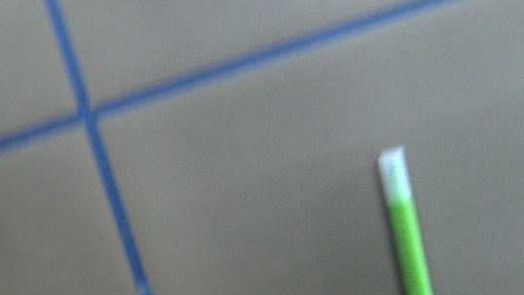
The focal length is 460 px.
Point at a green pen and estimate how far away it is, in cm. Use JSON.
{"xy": [391, 162], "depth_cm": 34.3}
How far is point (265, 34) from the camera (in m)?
0.338
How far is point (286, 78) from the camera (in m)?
0.340
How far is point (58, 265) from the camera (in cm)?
34.9
